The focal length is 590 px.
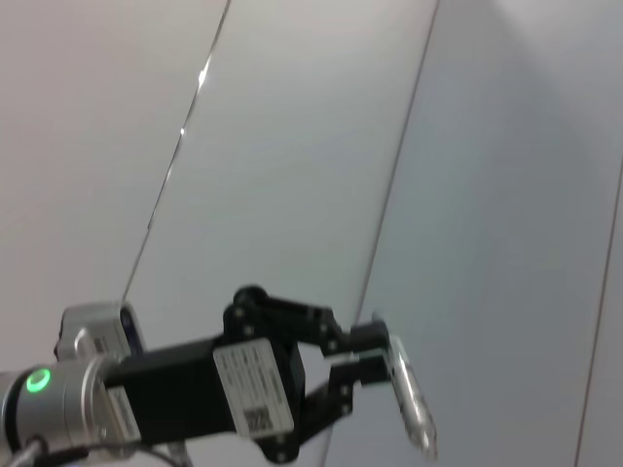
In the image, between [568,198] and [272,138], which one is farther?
[272,138]

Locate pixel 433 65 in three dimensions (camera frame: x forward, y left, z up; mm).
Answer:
(1034, -201, 296)

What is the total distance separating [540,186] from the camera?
0.75m

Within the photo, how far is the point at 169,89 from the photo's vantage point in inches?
33.35

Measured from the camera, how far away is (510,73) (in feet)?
2.84

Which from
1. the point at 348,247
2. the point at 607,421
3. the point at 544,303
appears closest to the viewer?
the point at 607,421

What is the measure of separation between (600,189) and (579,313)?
0.481 feet

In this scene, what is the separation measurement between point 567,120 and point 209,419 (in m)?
0.61

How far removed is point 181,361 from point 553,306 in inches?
18.94

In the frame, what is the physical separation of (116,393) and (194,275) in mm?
500

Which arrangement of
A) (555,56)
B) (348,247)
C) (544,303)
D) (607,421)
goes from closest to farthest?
(607,421) < (544,303) < (555,56) < (348,247)

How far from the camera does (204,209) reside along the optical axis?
856 millimetres

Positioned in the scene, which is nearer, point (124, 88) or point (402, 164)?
point (124, 88)

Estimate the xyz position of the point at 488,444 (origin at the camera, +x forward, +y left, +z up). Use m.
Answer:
(0.670, -0.191, -0.236)

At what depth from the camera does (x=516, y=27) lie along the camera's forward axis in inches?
35.06

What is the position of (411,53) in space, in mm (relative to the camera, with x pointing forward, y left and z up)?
(1051, -165, 321)

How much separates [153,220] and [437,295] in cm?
40.9

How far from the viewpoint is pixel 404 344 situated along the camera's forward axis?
0.84 m

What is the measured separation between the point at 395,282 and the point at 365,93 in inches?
12.99

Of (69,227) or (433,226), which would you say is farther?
(433,226)

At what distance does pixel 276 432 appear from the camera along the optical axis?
0.34 metres

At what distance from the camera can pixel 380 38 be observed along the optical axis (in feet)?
3.35

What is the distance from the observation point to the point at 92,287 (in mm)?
771
